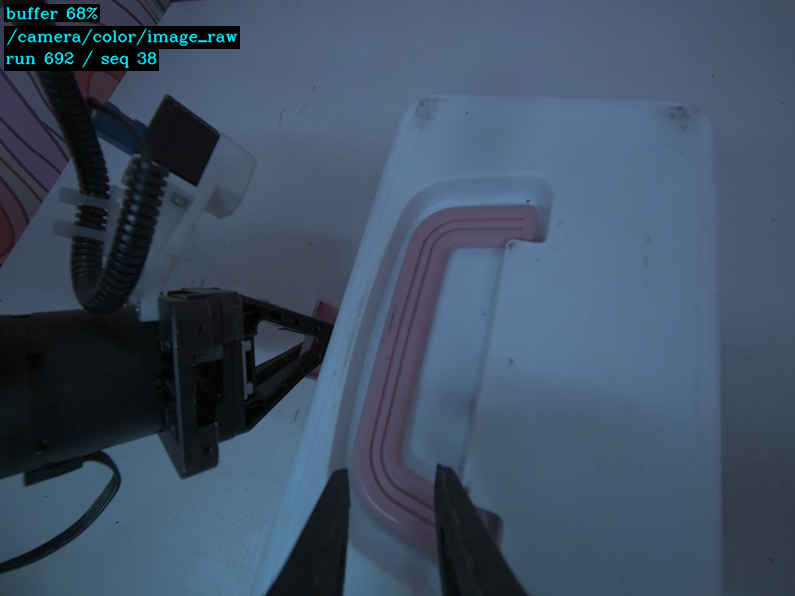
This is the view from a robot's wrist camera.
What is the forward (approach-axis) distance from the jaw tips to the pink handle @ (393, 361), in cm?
5.3

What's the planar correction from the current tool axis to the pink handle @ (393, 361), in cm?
right: 0.5 / up: 0.0

